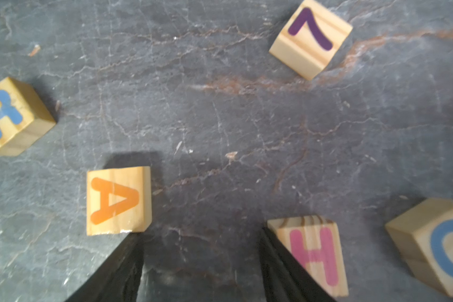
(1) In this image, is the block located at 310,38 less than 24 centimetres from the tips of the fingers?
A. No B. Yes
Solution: B
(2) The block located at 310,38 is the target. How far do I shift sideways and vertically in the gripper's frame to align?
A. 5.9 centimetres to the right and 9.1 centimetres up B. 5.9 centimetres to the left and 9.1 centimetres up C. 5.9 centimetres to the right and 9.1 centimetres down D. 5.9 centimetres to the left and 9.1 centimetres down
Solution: A
